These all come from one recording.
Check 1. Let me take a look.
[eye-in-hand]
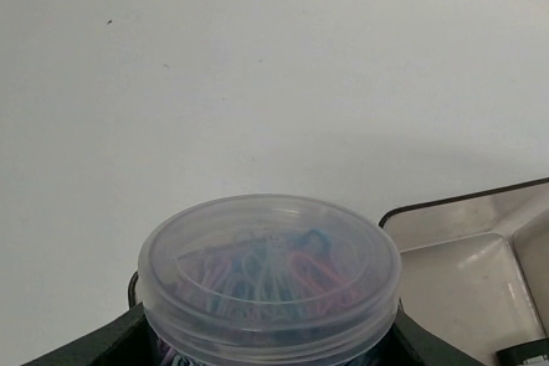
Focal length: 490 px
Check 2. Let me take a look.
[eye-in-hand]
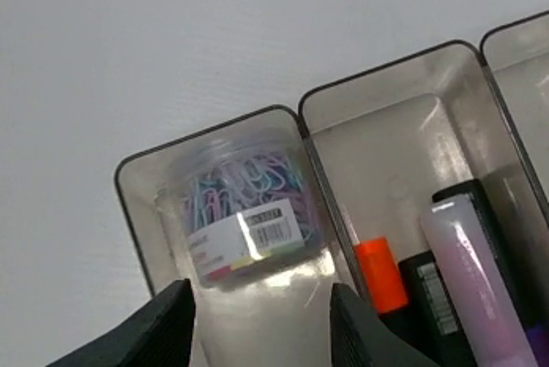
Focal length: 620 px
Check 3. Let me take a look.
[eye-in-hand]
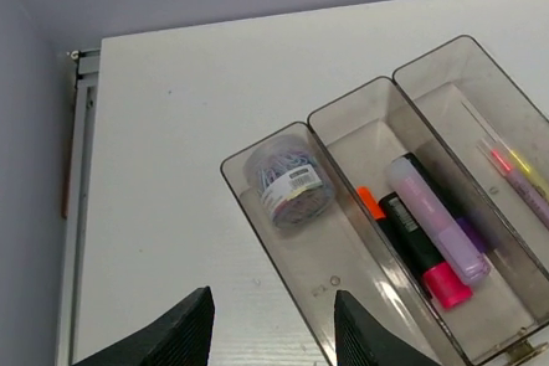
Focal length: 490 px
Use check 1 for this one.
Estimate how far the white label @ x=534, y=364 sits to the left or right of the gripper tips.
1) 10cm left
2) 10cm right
2) 10cm right
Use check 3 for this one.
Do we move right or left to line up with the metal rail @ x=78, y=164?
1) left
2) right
1) left
